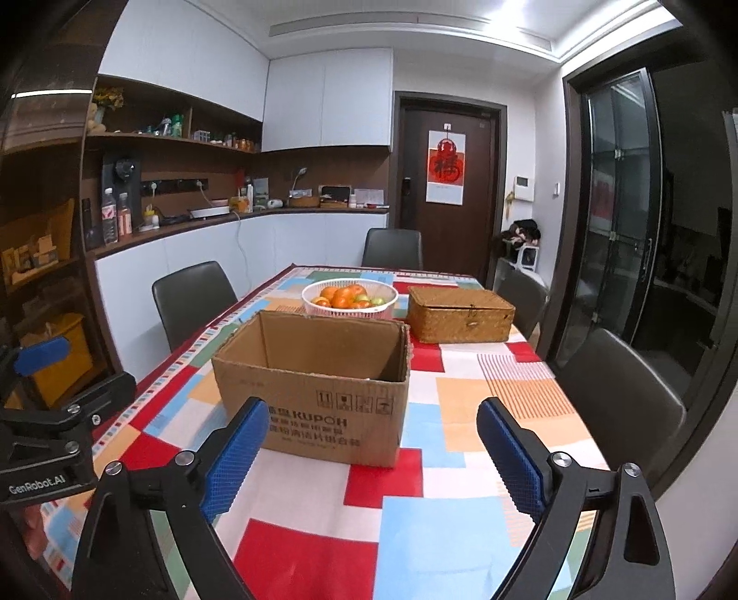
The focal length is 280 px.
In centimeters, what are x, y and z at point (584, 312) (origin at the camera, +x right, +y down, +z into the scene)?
(137.4, -3.9, 148.5)

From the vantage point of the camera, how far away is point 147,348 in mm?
917

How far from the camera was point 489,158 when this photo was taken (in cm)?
209.3

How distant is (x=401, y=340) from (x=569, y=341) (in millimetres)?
1831

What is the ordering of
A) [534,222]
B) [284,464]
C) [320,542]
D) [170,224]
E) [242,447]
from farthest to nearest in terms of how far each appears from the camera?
[534,222] > [170,224] > [284,464] > [320,542] > [242,447]

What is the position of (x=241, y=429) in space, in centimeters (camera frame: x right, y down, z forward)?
(-4.7, 4.0, 8.9)

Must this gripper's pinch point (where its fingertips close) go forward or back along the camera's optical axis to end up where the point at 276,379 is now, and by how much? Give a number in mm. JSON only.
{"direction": "forward", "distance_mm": 157}

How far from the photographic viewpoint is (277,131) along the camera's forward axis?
1.75 meters

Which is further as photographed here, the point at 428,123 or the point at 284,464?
the point at 428,123

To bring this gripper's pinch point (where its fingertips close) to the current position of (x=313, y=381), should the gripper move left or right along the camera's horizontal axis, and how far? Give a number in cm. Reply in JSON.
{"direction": "left", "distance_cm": 6.1}

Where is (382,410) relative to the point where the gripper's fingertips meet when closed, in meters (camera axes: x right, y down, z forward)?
(0.009, 0.059, 0.155)

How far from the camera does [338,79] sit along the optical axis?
1.55m

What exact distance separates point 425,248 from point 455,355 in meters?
2.03

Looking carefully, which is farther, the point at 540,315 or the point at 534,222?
the point at 534,222

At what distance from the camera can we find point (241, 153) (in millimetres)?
1790

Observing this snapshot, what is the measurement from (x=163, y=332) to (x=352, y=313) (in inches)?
37.83

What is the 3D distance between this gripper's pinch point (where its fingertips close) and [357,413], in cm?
17.4

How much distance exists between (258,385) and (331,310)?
35.7cm

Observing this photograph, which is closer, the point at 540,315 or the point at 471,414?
the point at 471,414

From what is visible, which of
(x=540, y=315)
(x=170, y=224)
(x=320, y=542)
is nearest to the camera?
(x=320, y=542)

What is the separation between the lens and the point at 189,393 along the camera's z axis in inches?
17.06

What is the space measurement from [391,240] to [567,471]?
1.84 metres

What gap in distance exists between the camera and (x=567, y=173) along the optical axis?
1.39 m

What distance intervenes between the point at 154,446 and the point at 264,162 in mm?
2464

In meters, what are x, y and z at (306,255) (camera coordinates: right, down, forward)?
(-0.515, -0.483, 2.117)

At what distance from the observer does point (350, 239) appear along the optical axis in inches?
80.56

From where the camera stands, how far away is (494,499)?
0.924 ft
